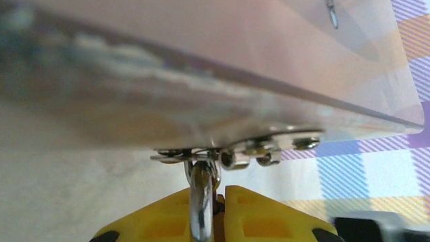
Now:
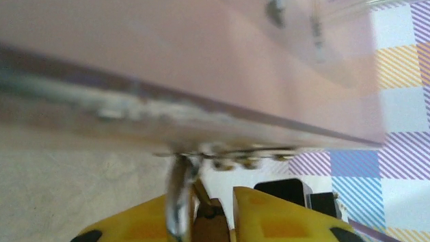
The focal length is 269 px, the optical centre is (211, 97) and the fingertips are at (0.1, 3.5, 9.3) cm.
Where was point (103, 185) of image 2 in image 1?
[111, 180]
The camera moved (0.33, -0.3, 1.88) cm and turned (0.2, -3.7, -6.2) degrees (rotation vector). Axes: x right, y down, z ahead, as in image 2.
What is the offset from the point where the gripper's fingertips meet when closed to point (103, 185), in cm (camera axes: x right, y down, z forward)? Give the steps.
Match in image 1: (111, 180)
Lens distortion: small
Corrected for the turn = (111, 180) rotated by (-0.2, 3.7, 6.2) degrees = (122, 169)
Disparity in x = 122 - 103 = 19 px
Pixels from centre = 122 - 211 = -89 px
Depth = (focal length · move right - pixels from centre · move ahead) / disparity = (269 · 0.33 - (-89) · 1.88) / 19 = (88.77 - (-167.32)) / 19 = 256.09 / 19 = 13.5 cm
Right of the camera = (x - centre x) · depth / focal length = (103 - 211) · 13.5 / 269 = -5.4 cm
Down from the camera = (y - centre y) · depth / focal length = (185 - 97) · 13.5 / 269 = 4.4 cm
Offset = (right, down, depth) - fingertips = (-5.4, 4.4, 13.5) - (0.1, 3.5, 9.3) = (-5.5, 0.9, 4.2) cm
Between the fingers? no
